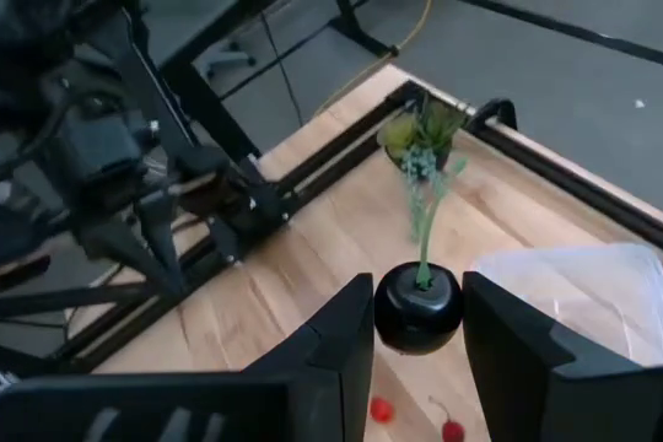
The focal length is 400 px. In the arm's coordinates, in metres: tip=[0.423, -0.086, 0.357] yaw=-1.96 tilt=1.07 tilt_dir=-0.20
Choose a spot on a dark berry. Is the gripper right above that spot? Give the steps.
Dark berry: pixel (416, 306)
Going straight down, the gripper lands at: (423, 290)
Offset right in the image ≈ -0.001 m
Offset up in the image ≈ -0.006 m
Image right, in the arm's axes = (cos(yaw), sin(yaw)) = (cos(-1.96), sin(-1.96)) = (-0.379, -0.925)
Image up, in the arm's axes = (-sin(yaw), cos(yaw)) = (0.925, -0.379)
Move = offset right × image right + offset up × image up = -0.001 × (-0.379, -0.925) + (-0.006) × (0.925, -0.379) = (-0.005, 0.003) m
New position = tip + move = (0.423, -0.086) + (-0.005, 0.003) = (0.418, -0.083) m
Length of the move = √((-0.005)² + 0.003²) = 0.006 m
Lined up (within 0.02 m)? 0.006 < 0.02, so yes
